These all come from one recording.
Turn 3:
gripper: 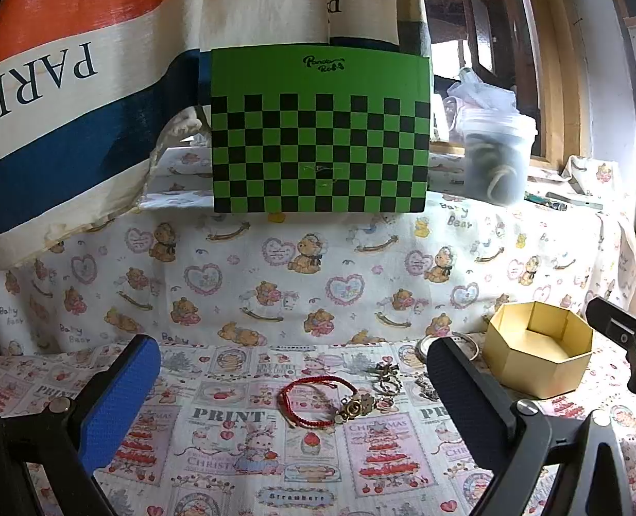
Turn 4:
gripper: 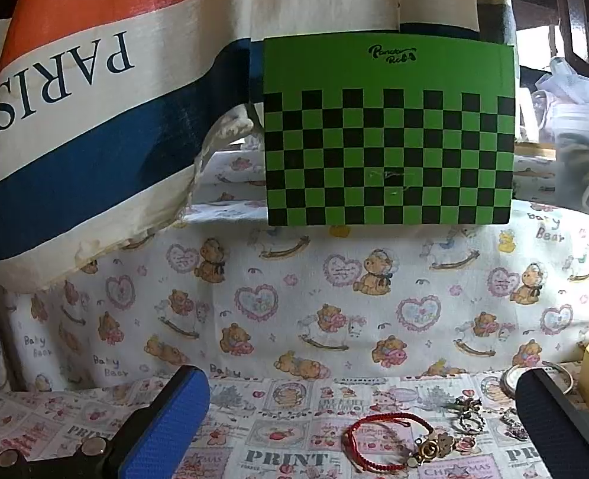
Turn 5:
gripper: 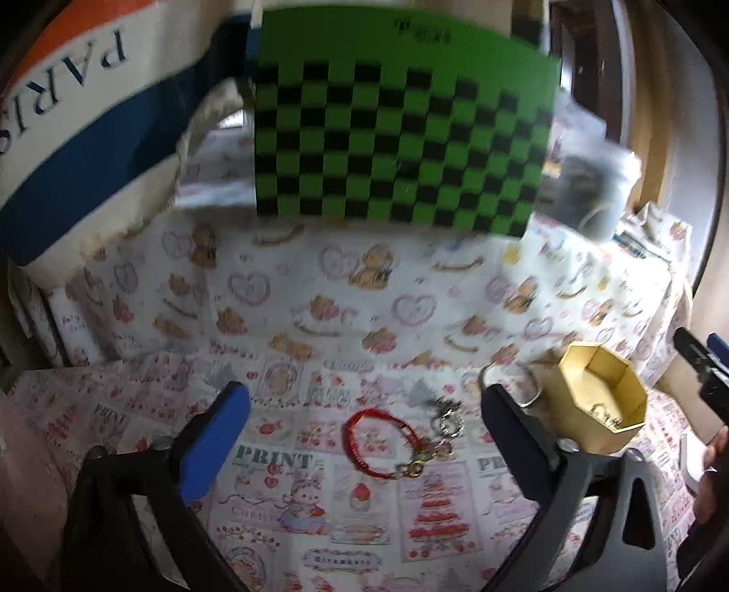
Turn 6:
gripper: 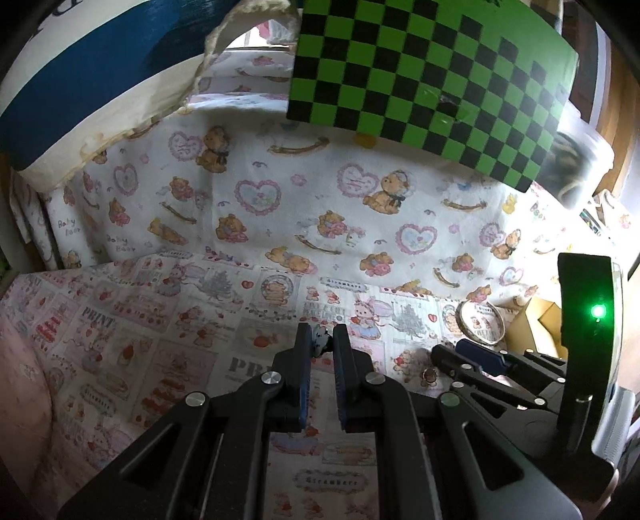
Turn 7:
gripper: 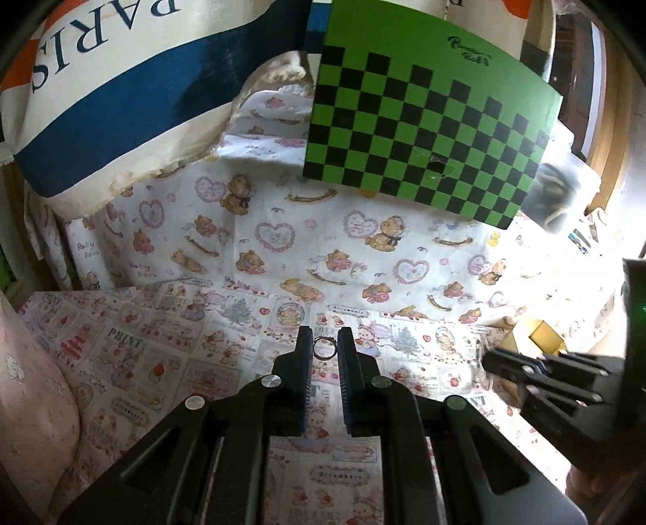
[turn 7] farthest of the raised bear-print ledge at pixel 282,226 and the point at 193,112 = raised bear-print ledge at pixel 282,226
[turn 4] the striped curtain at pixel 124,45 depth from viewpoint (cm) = 23.5
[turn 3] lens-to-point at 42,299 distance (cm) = 25.8
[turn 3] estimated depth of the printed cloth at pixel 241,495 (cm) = 14.4
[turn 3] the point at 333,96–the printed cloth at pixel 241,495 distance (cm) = 27.4
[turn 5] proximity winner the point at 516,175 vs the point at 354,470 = point at 516,175
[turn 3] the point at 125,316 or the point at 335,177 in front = point at 335,177
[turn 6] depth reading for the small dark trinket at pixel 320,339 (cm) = 11.8
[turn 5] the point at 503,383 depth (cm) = 23.8
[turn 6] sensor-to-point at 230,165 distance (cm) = 15.9
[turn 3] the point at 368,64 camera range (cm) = 20.5
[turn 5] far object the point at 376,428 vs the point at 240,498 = point at 376,428
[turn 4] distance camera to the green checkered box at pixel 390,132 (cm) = 22.2
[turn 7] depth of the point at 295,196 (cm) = 18.9
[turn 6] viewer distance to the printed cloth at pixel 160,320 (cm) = 16.6
